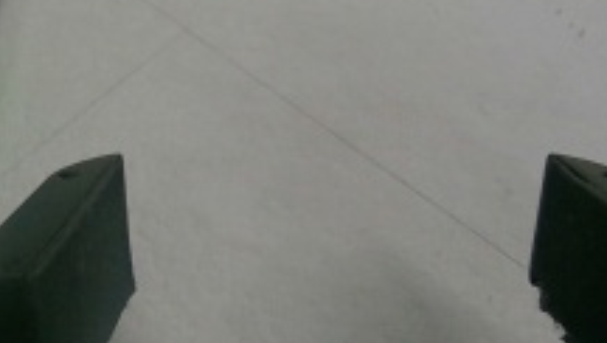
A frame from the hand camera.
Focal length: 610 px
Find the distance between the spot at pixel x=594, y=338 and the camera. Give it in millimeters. The camera is 86 millimeters from the spot at pixel x=594, y=338.
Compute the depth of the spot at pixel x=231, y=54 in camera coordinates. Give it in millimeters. About 162 millimeters from the camera.
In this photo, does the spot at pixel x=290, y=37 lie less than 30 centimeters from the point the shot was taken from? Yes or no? Yes
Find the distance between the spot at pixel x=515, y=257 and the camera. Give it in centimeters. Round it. That's 14 centimeters.
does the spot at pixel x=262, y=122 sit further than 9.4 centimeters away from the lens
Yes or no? Yes
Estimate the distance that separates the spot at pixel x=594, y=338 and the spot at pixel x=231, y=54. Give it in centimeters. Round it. Looks like 11 centimeters.
